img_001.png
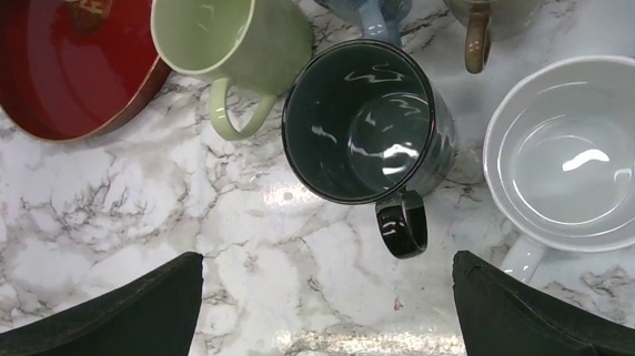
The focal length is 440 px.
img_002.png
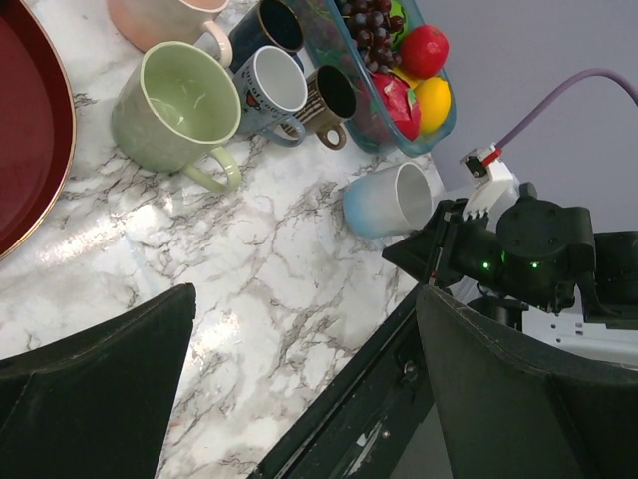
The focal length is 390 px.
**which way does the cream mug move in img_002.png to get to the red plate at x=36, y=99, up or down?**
Down.

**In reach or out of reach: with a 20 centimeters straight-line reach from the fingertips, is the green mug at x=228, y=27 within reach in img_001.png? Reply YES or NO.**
NO.

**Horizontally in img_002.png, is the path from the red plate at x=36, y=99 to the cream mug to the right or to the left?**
Right.

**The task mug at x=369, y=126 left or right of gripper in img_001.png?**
Right.

